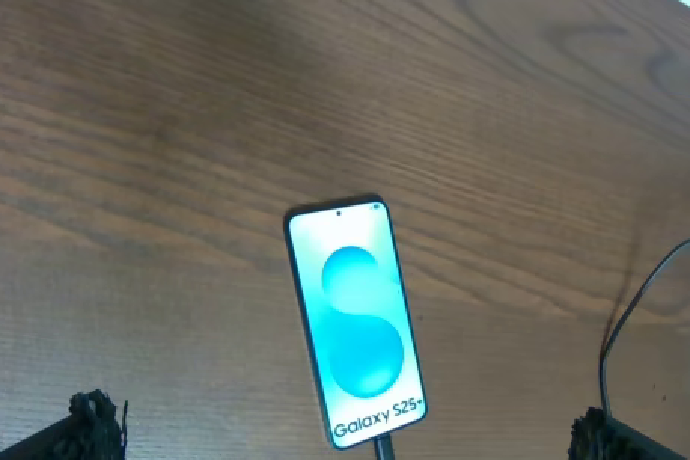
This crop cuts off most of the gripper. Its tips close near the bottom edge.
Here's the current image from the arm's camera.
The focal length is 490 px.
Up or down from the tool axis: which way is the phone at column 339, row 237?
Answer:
down
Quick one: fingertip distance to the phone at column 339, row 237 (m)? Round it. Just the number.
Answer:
0.23
